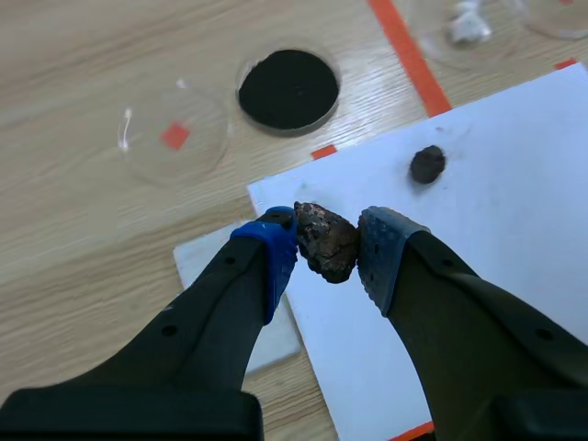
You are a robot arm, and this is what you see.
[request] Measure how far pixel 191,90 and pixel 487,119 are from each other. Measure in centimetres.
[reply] About 24.8 cm
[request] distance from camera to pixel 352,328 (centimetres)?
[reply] About 25.4 cm
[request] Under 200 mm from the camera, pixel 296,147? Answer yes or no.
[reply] No
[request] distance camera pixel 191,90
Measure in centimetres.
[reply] About 31.1 cm
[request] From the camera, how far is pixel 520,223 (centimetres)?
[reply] About 26.8 cm
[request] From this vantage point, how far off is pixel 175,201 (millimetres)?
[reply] About 286 mm
